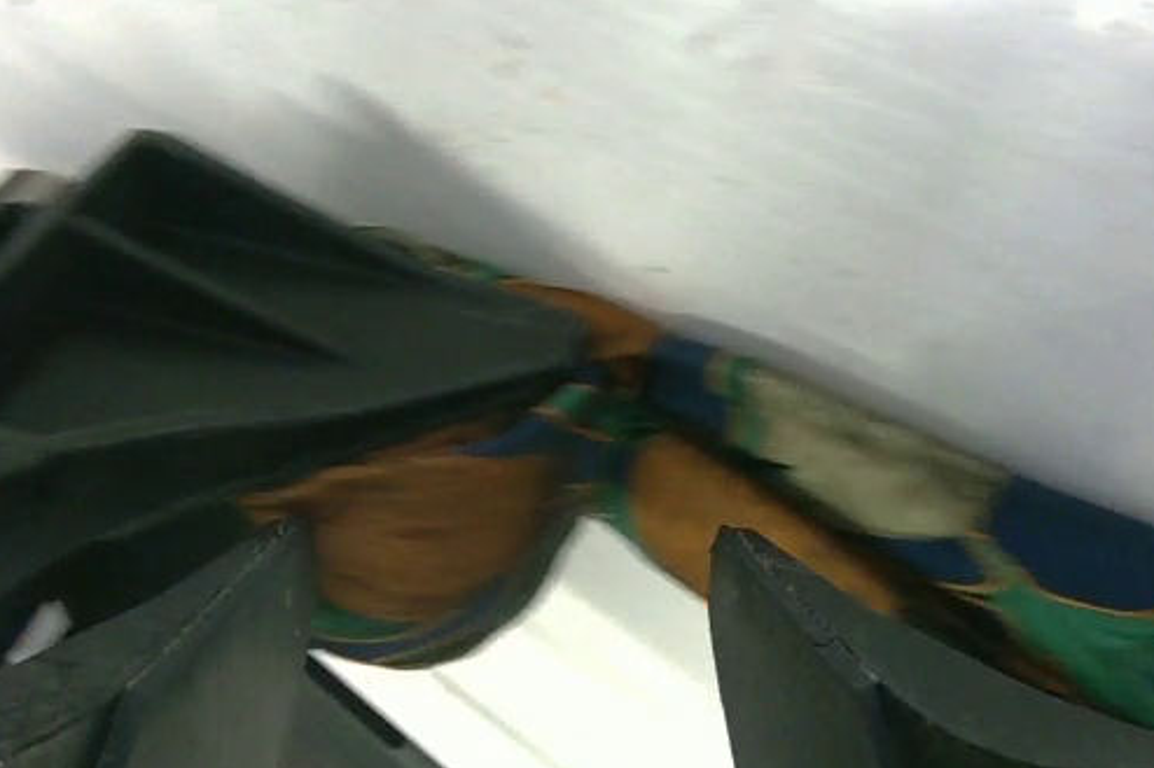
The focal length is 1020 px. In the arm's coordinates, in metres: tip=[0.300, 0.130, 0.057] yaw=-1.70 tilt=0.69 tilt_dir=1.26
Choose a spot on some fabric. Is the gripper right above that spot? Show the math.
Fabric: pixel (683, 444)
Going straight down, the gripper lands at: (663, 396)
Error right in the picture ≈ 0.005 m
Error up in the picture ≈ -0.008 m
Picture right, in the arm's axes = (cos(yaw), sin(yaw)) = (cos(-1.70), sin(-1.70)) = (-0.129, -0.992)
Picture up, in the arm's axes = (-sin(yaw), cos(yaw)) = (0.992, -0.129)
Move = error right · picture right + error up · picture up = 0.005 · (-0.129, -0.992) + (-0.008) · (0.992, -0.129) = (-0.009, -0.004) m
Goal = tip + move = (0.300, 0.130) + (-0.009, -0.004) = (0.291, 0.126) m
Distance to move = √((-0.009)² + (-0.004)²) = 0.010 m
Lined up (within 0.02 m)? 0.010 < 0.02, so yes
